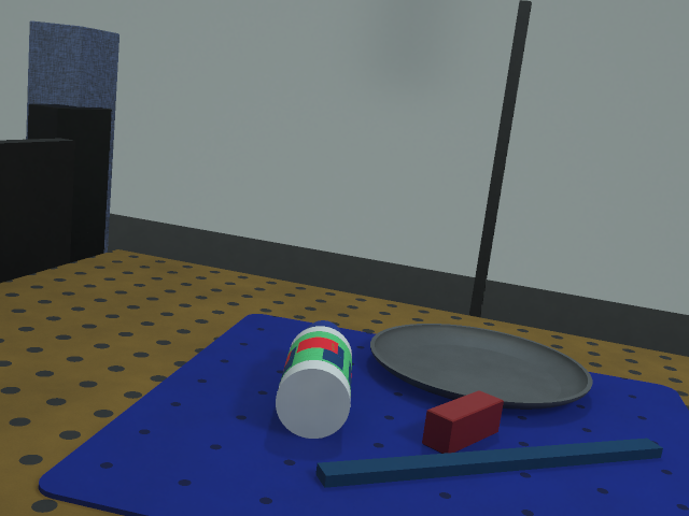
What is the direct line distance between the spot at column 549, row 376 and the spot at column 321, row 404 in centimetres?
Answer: 23.9 cm.
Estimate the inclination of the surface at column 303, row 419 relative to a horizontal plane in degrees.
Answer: 90°.
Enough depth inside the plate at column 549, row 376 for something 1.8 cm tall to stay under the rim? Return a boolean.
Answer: False
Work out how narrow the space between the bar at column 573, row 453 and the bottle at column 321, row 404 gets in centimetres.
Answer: 3.5 cm.
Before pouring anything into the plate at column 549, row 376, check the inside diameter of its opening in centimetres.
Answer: 16.5 cm.
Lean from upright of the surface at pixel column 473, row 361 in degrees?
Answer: 90°.
